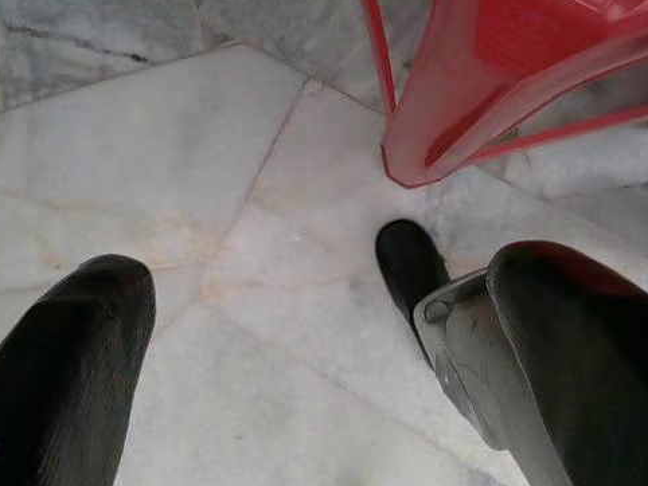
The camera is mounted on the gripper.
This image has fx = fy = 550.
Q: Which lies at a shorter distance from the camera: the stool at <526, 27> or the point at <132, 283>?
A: point at <132, 283>
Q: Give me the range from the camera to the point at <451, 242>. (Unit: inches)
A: 25.5
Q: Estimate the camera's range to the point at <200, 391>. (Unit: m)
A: 0.689
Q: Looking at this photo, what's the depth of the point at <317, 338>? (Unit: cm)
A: 66.9
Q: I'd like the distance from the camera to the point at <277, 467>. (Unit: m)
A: 0.688
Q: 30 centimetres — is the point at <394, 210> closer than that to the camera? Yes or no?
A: no
